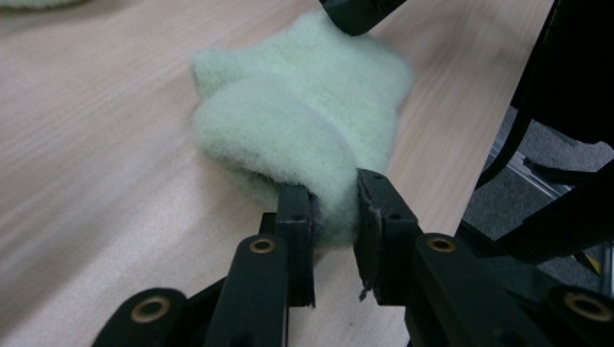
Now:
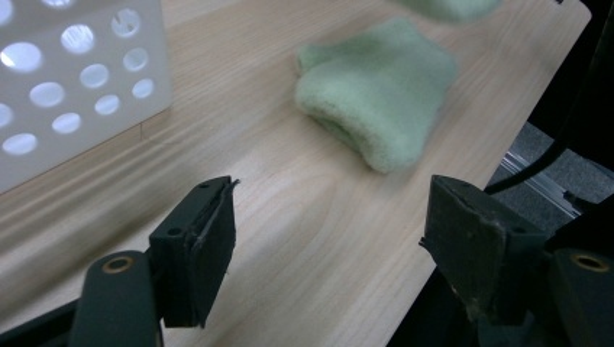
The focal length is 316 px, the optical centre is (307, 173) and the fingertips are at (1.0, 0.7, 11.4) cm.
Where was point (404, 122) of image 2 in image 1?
[348, 165]
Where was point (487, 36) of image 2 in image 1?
[448, 21]
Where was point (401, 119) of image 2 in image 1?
[345, 161]
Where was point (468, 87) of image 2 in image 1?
[428, 93]
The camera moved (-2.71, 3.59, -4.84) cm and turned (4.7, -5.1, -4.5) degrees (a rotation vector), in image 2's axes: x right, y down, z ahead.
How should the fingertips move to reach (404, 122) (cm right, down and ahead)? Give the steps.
In image 1: (348, 165)
Lens distortion: small
Without the rotation = (348, 165) rotated by (-4.7, 5.1, 4.5) degrees = (377, 195)
Shift in y = 195 - 122 = 73 px
Pixels from centre = 195 - 173 = 22 px
Depth = (focal length × move down - pixels from centre × move ahead) / shift = (316 × 3.59 - 22 × (-4.84)) / 73 = (1134.44 - (-106.48)) / 73 = 1240.92 / 73 = 17.0 cm
Right of the camera = (x - centre x) × depth / focal length = (404 - 307) × 17.0 / 316 = 5.2 cm
Down from the camera = (y - centre y) × depth / focal length = (122 - 173) × 17.0 / 316 = -2.7 cm
Offset = (right, down, depth) - fingertips = (5.2, -2.7, 17.0) - (1.0, 0.7, 11.4) = (4.2, -3.4, 5.6) cm
Would closing now pinch that exact spot? no
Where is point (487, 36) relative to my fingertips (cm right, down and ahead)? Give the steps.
In image 1: (448, 21)
Lens distortion: small
Without the rotation = (448, 21) rotated by (-4.7, 5.1, 4.5) degrees = (488, 58)
Shift in y = 58 - 36 = 22 px
Pixels from centre = 58 - 173 = -115 px
Depth = (focal length × move down - pixels from centre × move ahead) / shift = (316 × 3.59 - (-115) × (-4.84)) / 22 = (1134.44 - 556.6) / 22 = 577.84 / 22 = 26.3 cm
Right of the camera ≈ 15.2 cm
Down from the camera ≈ -11.5 cm
Offset = (right, down, depth) - fingertips = (15.2, -11.5, 26.3) - (1.0, 0.7, 11.4) = (14.2, -12.2, 14.9) cm
Would closing now pinch that exact spot? no
